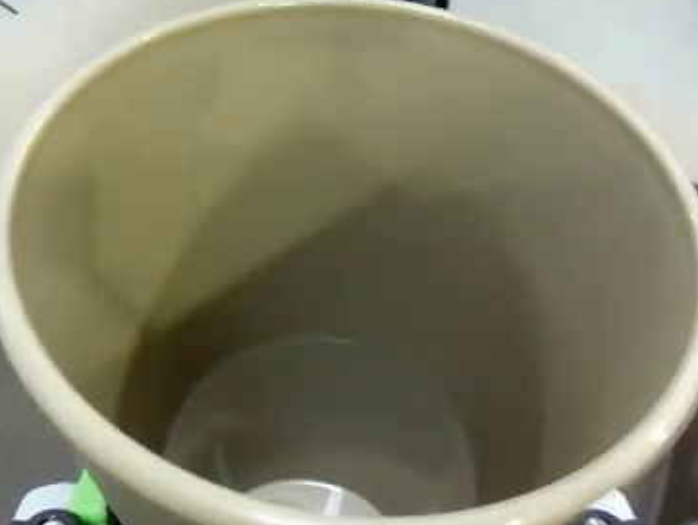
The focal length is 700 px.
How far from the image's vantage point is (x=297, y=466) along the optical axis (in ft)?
0.543

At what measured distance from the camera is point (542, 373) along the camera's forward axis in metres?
0.121

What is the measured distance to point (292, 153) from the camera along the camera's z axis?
0.403 feet

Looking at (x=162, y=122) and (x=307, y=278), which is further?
(x=307, y=278)

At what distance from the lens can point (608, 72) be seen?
7.178ft

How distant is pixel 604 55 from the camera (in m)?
2.276

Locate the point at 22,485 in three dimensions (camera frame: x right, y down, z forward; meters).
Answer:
(-0.105, 0.074, 0.204)

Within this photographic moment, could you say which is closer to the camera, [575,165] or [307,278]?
[575,165]

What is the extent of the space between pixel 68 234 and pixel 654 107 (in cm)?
42.7

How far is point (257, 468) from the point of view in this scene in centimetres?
16.4

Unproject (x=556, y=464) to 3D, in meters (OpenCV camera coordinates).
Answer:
(0.035, 0.034, 0.111)

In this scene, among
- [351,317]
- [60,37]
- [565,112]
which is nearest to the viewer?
[565,112]

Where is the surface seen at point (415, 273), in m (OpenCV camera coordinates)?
(0.013, 0.002, 0.140)

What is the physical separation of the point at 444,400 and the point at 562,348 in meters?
0.042

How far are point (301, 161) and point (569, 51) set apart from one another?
2350 mm

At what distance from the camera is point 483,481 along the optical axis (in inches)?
5.63

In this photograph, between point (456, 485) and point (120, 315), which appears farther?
point (456, 485)

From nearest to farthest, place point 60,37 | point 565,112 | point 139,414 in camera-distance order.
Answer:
point 565,112, point 139,414, point 60,37

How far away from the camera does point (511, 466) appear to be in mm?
131

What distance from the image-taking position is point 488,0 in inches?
94.74

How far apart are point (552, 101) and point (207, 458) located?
0.108 meters

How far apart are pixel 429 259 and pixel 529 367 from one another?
2.8 centimetres

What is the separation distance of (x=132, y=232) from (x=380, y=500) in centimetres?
9.2
